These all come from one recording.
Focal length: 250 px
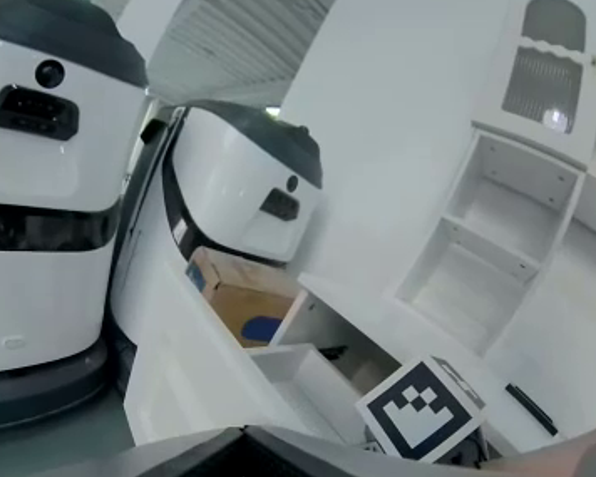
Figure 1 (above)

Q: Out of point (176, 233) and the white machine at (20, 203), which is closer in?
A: the white machine at (20, 203)
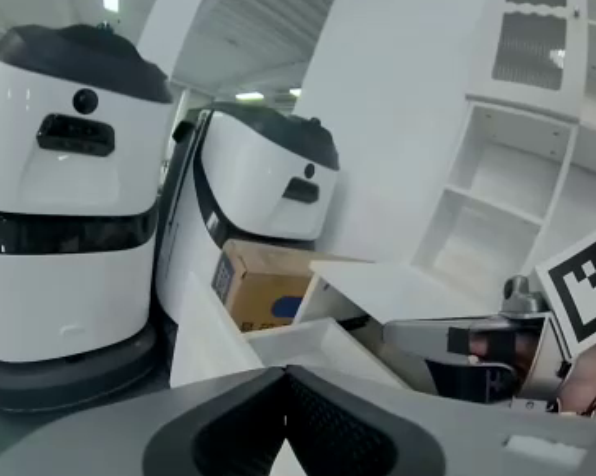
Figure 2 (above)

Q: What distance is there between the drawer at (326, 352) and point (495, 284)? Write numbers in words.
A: fifty-eight centimetres
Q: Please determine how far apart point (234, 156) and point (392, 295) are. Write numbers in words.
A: fifty-nine centimetres
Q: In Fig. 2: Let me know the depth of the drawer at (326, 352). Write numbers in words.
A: forty-nine centimetres
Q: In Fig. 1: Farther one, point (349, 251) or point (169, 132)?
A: point (349, 251)
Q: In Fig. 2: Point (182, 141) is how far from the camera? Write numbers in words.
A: ninety-two centimetres
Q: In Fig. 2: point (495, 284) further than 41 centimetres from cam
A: yes
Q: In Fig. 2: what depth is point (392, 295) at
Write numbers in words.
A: forty-two centimetres
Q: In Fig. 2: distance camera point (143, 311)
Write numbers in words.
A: seventy-three centimetres
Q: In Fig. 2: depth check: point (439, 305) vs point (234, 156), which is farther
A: point (234, 156)
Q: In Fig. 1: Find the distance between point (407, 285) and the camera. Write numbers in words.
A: sixty-eight centimetres
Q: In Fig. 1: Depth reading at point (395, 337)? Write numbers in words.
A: twenty-eight centimetres
